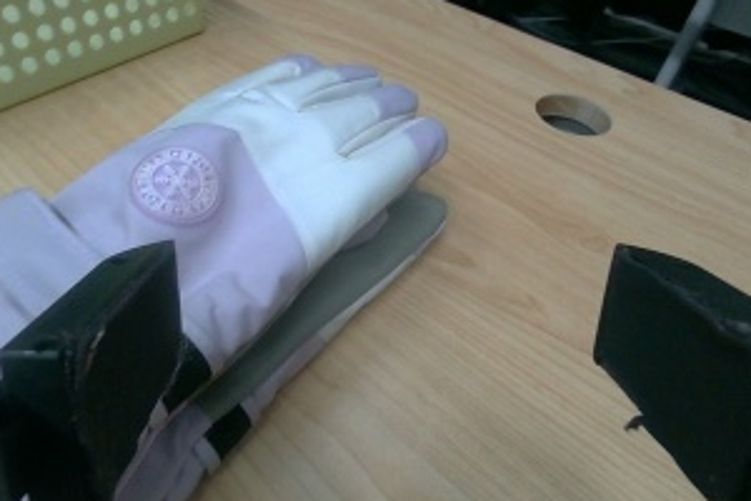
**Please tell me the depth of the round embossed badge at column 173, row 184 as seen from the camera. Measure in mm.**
Roughly 179 millimeters.

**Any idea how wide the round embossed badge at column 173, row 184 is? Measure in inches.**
I'd estimate 1.1 inches.

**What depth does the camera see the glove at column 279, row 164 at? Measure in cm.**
The camera is 19.8 centimeters from the glove at column 279, row 164.

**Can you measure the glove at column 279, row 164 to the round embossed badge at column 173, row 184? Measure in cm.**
approx 3.9 centimeters

